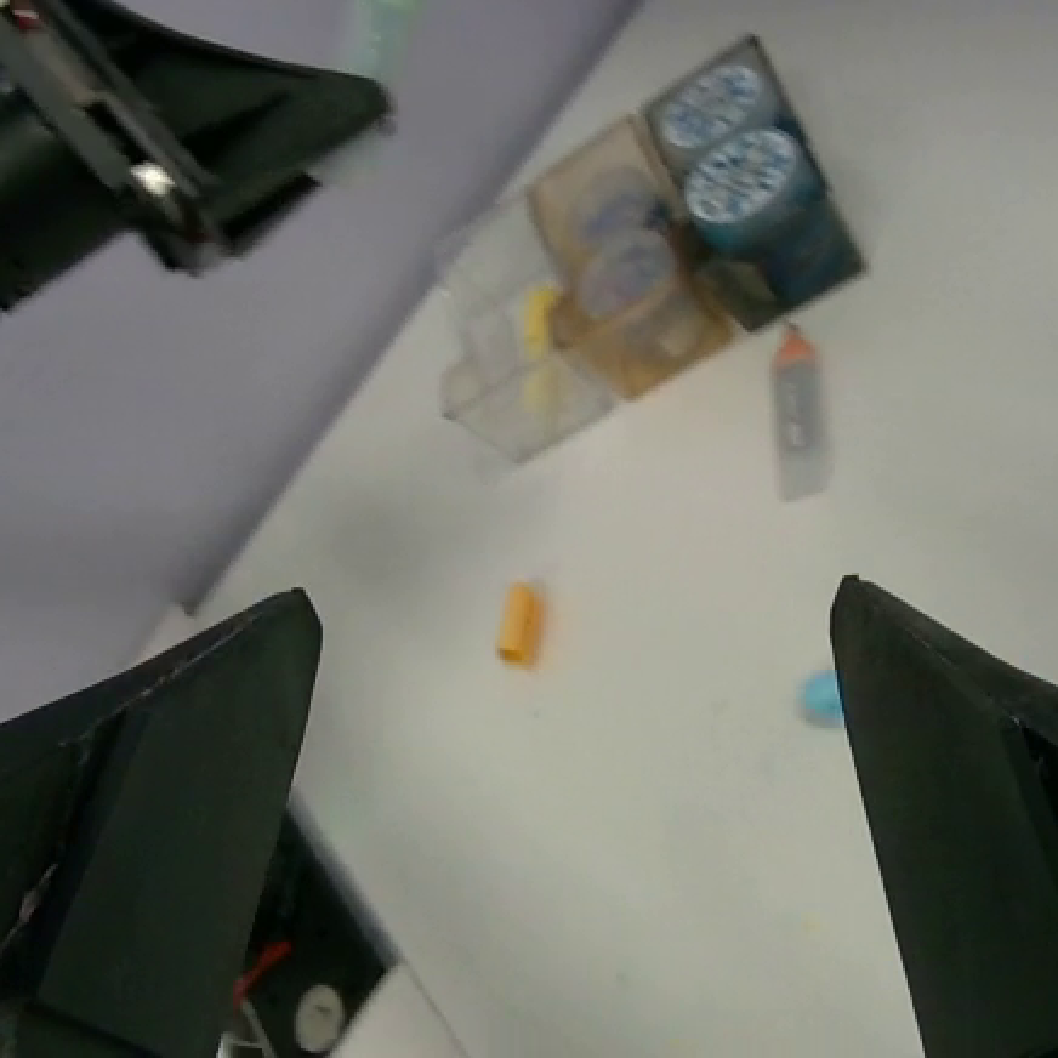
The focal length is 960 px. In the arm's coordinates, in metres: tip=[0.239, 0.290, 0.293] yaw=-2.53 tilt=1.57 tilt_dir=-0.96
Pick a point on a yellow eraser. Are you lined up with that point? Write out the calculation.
Yellow eraser: pixel (522, 603)
Where the gripper would land if lowered straight down: (1038, 955)
Offset right in the image ≈ -0.206 m
Offset up in the image ≈ 0.198 m
Image right, in the arm's axes = (cos(yaw), sin(yaw)) = (cos(-2.53), sin(-2.53)) = (-0.819, -0.574)
Image up, in the arm's axes = (-sin(yaw), cos(yaw)) = (0.574, -0.819)
Move = offset right · image right + offset up · image up = -0.206 · (-0.819, -0.574) + 0.198 · (0.574, -0.819) = (0.282, -0.044) m
Target = tip + move = (0.239, 0.290) + (0.282, -0.044) = (0.521, 0.246) m
Distance to move = √(0.282² + (-0.044)²) = 0.285 m
Lined up (within 0.02 m)? 0.285 ≥ 0.02, so no
